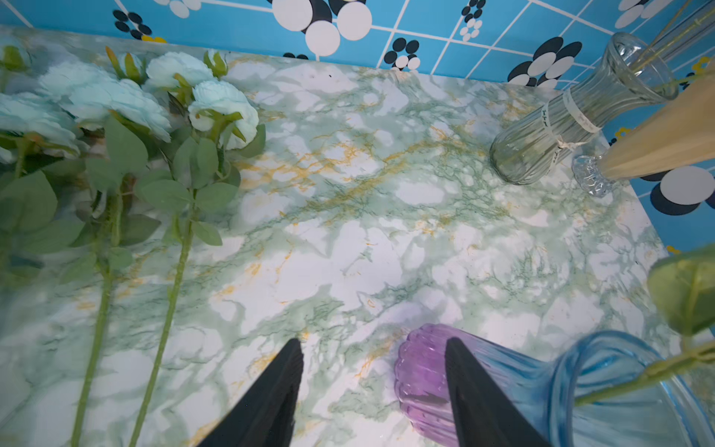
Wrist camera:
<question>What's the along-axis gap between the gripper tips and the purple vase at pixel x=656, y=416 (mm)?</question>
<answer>14 millimetres</answer>
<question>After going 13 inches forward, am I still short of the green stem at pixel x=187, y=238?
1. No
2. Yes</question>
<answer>1.</answer>
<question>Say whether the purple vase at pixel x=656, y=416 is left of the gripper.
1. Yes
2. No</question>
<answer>2.</answer>
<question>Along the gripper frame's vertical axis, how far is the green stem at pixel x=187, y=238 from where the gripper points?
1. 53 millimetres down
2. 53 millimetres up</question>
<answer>1.</answer>
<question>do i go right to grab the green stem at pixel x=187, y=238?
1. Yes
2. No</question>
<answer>2.</answer>
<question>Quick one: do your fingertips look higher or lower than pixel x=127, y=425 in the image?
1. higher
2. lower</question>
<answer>1.</answer>
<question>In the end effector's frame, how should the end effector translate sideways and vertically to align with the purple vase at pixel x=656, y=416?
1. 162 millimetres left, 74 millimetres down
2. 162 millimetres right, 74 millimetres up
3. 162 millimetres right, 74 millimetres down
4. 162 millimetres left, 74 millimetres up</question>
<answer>3.</answer>
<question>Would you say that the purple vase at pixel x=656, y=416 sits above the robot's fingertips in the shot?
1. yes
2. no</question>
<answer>2.</answer>
